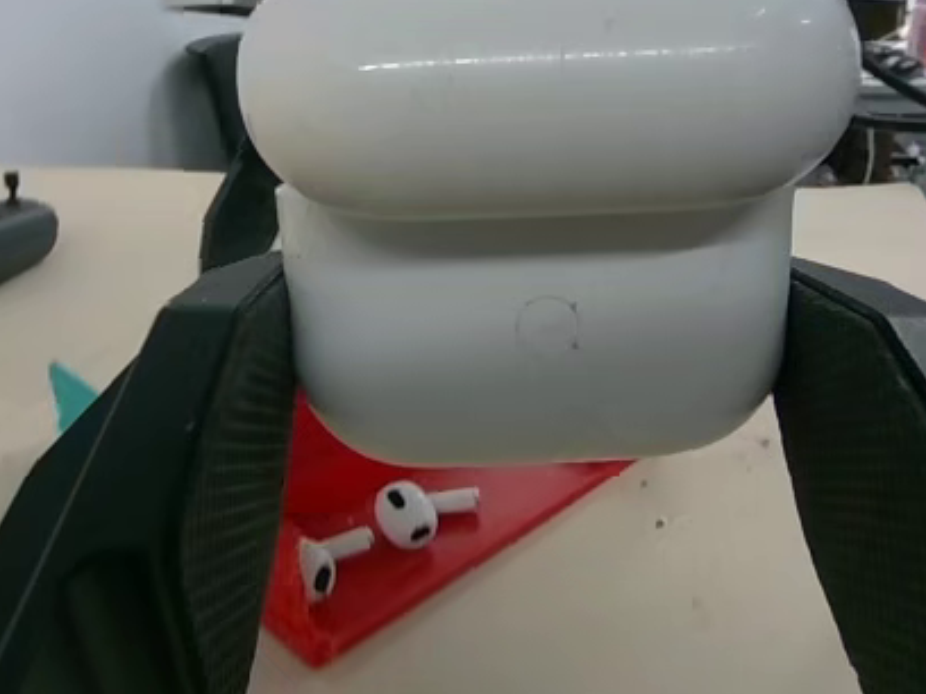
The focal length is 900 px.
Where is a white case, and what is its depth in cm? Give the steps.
Pixel: (545, 223)
Opposite edges: (281, 216), (794, 202)
Apparent span = sqrt((794 - 281)^2 + (216 - 202)^2) = 513 px
Real span ≈ 5.0 cm
Distance = focal length * real span / apparent span = 900 * 5.0 / 513 = 8.8 cm
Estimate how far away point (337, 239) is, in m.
0.085
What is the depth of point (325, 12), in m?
0.076
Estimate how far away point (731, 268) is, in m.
0.083
